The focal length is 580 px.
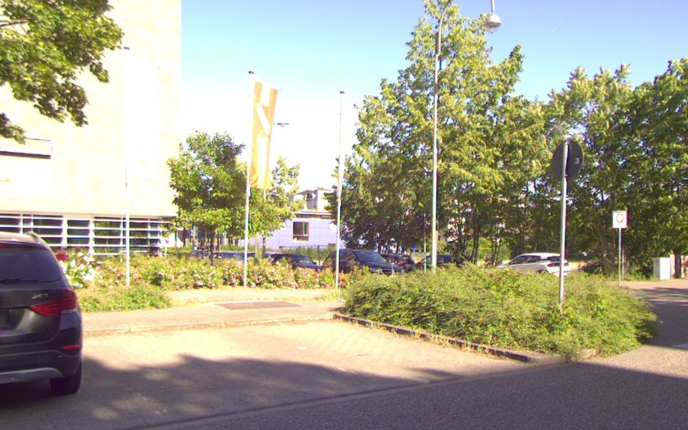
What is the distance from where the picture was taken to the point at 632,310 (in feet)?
32.0

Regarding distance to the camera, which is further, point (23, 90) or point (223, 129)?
point (223, 129)

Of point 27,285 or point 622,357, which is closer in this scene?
point 27,285

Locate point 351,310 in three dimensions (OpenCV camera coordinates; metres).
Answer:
(0.14, 1.73, 10.92)

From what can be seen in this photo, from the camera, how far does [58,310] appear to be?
4811 millimetres

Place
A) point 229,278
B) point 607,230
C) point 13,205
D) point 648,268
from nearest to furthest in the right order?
point 229,278, point 13,205, point 648,268, point 607,230

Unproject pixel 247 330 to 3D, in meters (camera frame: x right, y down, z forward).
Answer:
(-1.54, 1.75, 8.99)

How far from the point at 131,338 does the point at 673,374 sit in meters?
7.01

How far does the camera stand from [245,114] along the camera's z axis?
16.5 m

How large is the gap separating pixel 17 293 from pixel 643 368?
696 centimetres

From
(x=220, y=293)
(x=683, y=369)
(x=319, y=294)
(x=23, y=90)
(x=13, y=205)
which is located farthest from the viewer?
(x=13, y=205)

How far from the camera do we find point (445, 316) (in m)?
9.21

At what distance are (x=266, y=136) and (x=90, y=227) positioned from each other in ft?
30.1

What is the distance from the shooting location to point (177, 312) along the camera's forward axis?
10104 mm

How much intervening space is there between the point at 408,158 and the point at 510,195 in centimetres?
1403

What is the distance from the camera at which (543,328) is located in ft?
27.4

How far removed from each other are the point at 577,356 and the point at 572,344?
0.26m

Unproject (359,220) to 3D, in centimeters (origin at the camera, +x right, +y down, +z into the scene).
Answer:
(112, 48, 4536)

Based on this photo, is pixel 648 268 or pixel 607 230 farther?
pixel 607 230

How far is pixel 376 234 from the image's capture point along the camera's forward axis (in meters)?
44.7

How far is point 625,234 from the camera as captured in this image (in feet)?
95.1

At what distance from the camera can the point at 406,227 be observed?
3957cm

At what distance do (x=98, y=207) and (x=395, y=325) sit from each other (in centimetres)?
1604
